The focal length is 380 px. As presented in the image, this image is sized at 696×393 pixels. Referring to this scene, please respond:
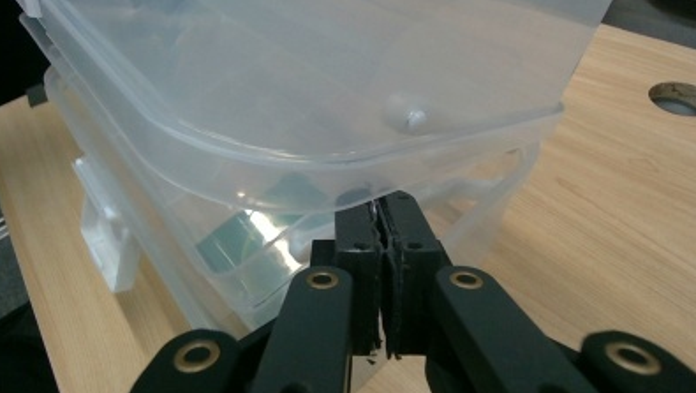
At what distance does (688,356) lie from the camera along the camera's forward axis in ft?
0.712

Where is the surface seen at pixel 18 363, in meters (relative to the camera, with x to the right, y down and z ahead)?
(-0.267, 0.136, 0.304)

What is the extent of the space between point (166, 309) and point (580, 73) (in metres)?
0.428

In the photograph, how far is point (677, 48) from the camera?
391mm

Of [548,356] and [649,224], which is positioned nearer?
[548,356]

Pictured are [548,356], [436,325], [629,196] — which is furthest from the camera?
[629,196]

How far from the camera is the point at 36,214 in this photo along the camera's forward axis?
1.106ft

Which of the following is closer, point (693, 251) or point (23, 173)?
point (693, 251)

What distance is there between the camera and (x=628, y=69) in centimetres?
37.9

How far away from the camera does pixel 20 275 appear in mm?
1032

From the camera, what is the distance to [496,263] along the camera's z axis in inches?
10.36

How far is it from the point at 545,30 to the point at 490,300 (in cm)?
15.3

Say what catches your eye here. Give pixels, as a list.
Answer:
- lid [319, 96]

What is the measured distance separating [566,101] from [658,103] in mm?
77

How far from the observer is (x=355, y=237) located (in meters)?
0.082

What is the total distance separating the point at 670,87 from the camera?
0.358m

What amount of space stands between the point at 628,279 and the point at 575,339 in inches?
2.29

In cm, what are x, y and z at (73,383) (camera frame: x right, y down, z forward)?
(-17.4, 11.8, 23.7)
